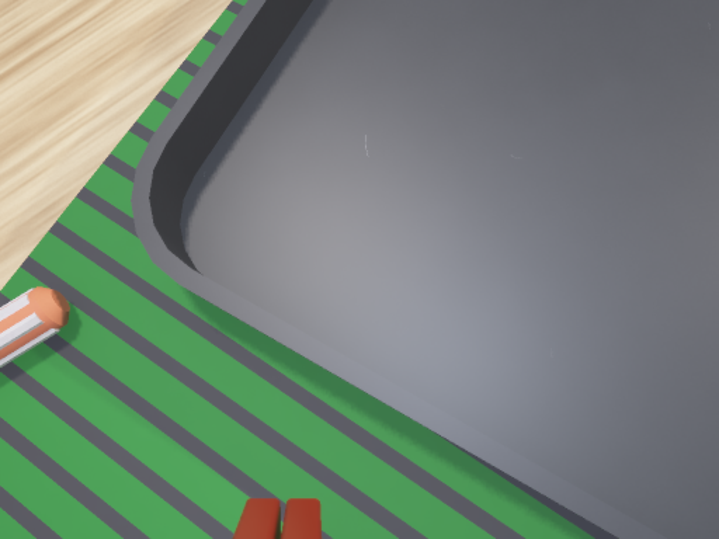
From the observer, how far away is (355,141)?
0.17 metres

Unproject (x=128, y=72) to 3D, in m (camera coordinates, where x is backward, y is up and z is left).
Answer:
(-0.194, 0.071, 0.083)

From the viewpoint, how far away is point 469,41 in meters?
0.18

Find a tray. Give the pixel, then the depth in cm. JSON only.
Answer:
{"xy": [473, 228], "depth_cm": 16.2}

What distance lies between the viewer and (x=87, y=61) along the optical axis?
19.7cm

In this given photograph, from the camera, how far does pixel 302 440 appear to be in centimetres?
15.3

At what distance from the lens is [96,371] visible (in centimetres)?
16.3

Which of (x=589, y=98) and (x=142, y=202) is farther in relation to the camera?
(x=589, y=98)

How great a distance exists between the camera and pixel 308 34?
0.608 feet

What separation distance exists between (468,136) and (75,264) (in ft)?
0.43

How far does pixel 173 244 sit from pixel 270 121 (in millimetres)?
53

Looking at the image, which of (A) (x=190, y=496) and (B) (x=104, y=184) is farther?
(B) (x=104, y=184)

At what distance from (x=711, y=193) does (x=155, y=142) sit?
16.3 cm

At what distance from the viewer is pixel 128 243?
0.17 m

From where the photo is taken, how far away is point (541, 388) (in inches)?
5.84

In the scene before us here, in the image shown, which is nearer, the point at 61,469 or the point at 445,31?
the point at 61,469

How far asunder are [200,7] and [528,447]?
0.610 ft

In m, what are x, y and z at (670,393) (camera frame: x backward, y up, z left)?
(-0.145, -0.033, -0.084)
